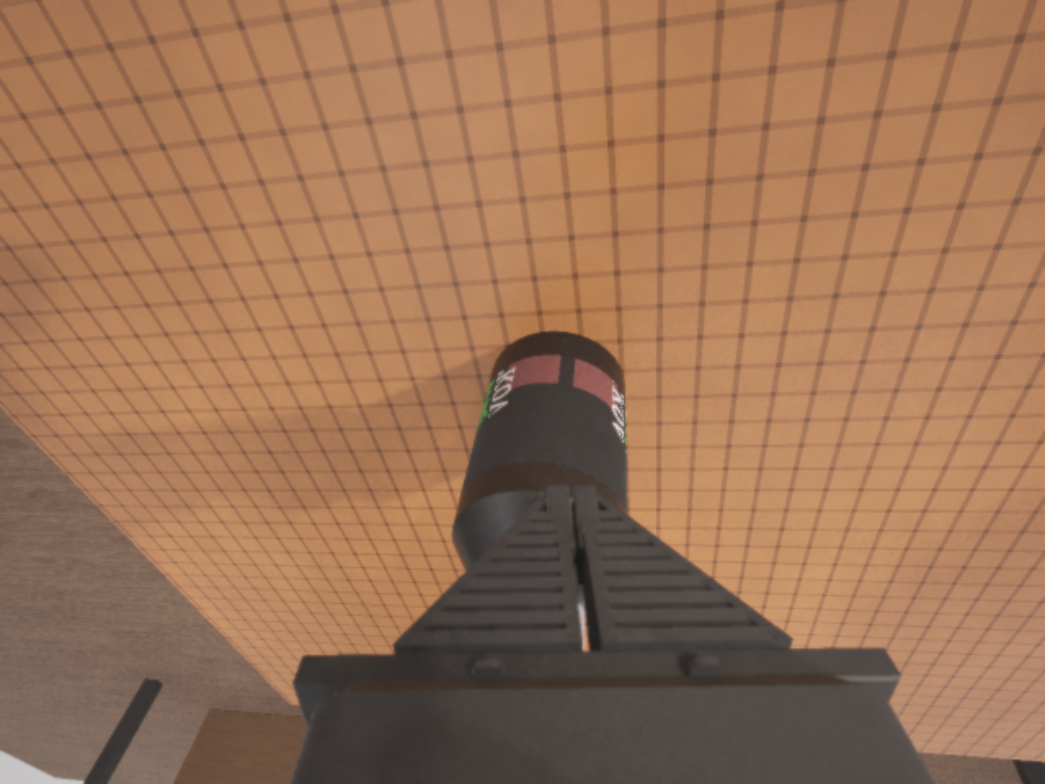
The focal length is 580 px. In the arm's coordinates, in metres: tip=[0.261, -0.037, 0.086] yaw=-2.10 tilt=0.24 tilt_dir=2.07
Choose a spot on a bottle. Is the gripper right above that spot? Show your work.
Bottle: pixel (542, 436)
Where the gripper would land: (584, 307)
Error right in the picture ≈ -0.010 m
Error up in the picture ≈ -0.011 m
Picture right, in the arm's axes = (cos(yaw), sin(yaw)) = (cos(-2.10), sin(-2.10)) = (-0.505, -0.863)
Picture up, in the arm's axes = (-sin(yaw), cos(yaw)) = (0.863, -0.505)
Move = error right · picture right + error up · picture up = -0.010 · (-0.505, -0.863) + (-0.011) · (0.863, -0.505) = (-0.004, 0.014) m
Goal = tip + move = (0.261, -0.037) + (-0.004, 0.014) = (0.257, -0.023) m
Length of the move = √((-0.004)² + 0.014²) = 0.015 m
Lined up (within 0.02 m)? 0.015 < 0.02, so yes
